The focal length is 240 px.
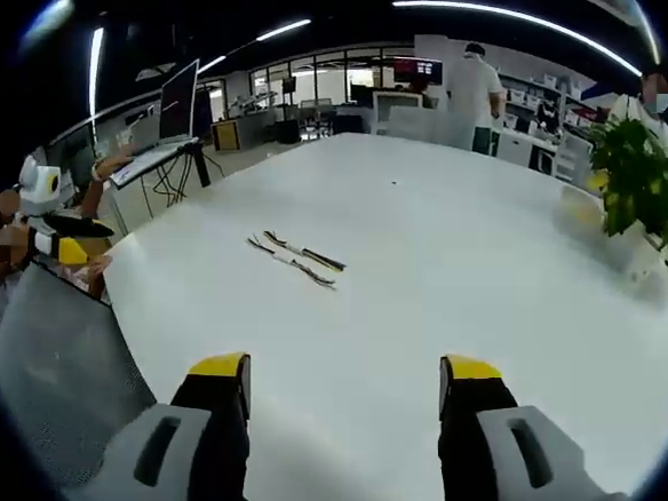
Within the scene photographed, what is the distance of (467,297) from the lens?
10.15 inches

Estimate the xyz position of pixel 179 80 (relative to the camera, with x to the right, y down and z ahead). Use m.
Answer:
(-0.502, -0.549, 0.513)

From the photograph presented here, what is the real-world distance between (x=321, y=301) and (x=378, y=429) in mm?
155

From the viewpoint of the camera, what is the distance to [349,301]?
0.889 feet

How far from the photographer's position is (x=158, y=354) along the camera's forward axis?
211 millimetres

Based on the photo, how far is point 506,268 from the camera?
0.954 ft

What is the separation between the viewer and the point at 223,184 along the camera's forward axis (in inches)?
25.26

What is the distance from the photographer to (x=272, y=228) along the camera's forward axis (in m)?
0.411

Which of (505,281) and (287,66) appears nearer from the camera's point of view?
(505,281)

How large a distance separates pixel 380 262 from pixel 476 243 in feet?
0.565

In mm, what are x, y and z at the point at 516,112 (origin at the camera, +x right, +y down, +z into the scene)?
(3163, -2439, 2805)

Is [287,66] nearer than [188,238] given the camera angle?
No

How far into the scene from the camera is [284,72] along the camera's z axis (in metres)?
4.633

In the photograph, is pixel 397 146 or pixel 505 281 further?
pixel 397 146

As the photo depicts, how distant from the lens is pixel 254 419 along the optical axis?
6.45 inches

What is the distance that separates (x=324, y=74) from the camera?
14.568ft

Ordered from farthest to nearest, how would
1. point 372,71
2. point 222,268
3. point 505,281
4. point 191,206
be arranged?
1. point 372,71
2. point 191,206
3. point 222,268
4. point 505,281

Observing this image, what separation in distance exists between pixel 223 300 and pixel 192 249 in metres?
0.160

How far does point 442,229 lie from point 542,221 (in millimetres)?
294

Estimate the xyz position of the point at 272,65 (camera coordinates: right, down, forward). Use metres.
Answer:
(-1.549, -4.603, 4.596)

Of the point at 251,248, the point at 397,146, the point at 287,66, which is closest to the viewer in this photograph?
the point at 251,248

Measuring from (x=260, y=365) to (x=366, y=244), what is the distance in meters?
0.226

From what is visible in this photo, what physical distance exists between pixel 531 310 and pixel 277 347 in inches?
12.10
